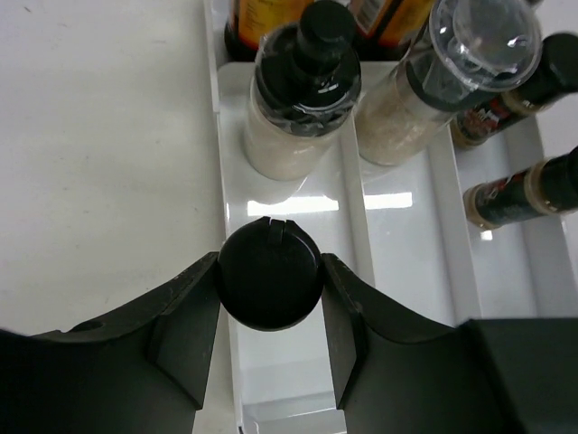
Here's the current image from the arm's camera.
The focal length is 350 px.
The z-distance from the camera to the surface at (275, 416) is 26 centimetres.
Of the surface at (442, 85) and the surface at (117, 272), the one with the larger depth is the surface at (117, 272).
Of the surface at (342, 354) and the surface at (35, 252), the one sitting further away is the surface at (35, 252).
Comparing the surface at (281, 280) with the surface at (557, 206), the object at greater depth is the surface at (557, 206).
The distance of the surface at (35, 252) from the surface at (275, 416) is about 21 centimetres.
The 3D distance between the surface at (442, 85) and the surface at (342, 354) comes to 16 centimetres.
